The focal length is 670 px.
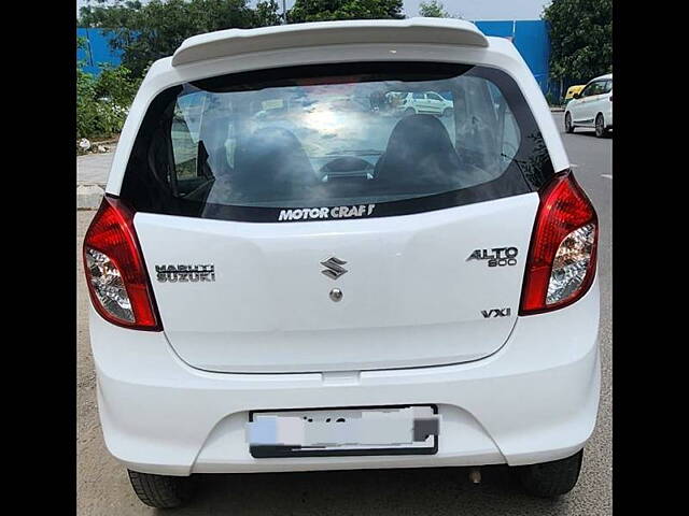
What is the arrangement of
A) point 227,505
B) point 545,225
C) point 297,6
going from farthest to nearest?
point 297,6, point 227,505, point 545,225

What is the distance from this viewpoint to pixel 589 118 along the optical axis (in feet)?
60.7

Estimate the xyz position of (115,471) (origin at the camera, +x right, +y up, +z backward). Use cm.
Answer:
(-102, -96, -298)

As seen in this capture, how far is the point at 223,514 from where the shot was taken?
2600 mm

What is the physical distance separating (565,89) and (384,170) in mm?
39714

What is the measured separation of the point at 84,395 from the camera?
12.1ft

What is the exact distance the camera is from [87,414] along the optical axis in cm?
348

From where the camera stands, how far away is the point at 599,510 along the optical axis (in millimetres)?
2545

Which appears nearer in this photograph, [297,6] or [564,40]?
[297,6]

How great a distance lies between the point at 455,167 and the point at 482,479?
135cm

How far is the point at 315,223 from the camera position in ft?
6.72

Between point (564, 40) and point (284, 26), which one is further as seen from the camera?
point (564, 40)

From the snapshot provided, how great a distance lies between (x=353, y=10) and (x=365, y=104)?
2609 cm

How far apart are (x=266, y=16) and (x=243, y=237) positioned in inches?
1563

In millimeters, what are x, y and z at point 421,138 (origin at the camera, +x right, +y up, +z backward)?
(262, 408, -2264)

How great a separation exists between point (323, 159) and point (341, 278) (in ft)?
1.49

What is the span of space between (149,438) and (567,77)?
39311 millimetres

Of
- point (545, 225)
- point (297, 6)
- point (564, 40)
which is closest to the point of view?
point (545, 225)

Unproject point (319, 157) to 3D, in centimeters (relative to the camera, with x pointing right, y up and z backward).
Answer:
(-9, 34, -224)

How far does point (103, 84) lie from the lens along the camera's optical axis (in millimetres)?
19625

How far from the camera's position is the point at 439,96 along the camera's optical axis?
90.0 inches

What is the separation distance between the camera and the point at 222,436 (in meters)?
2.10

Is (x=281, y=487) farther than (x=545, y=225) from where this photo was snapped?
Yes
